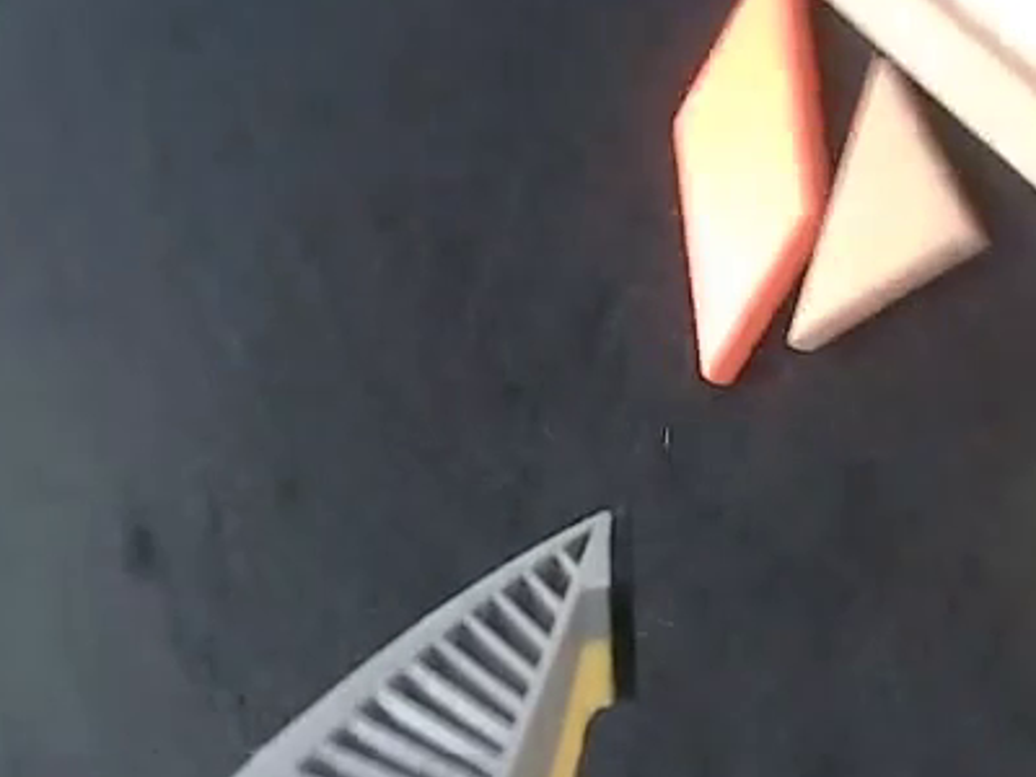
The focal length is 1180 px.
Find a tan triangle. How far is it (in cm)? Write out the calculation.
Location: (897, 226)
Opposite edges: (828, 201), (982, 248)
Apparent size = sqrt((982 - 828)^2 + (248 - 201)^2) = 161 px
Real size: about 2.6 cm
Depth = focal length * real size / apparent size = 1180 * 2.6 / 161 = 19.1 cm
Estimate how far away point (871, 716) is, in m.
0.193
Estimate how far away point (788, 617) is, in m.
0.204
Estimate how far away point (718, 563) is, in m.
0.213
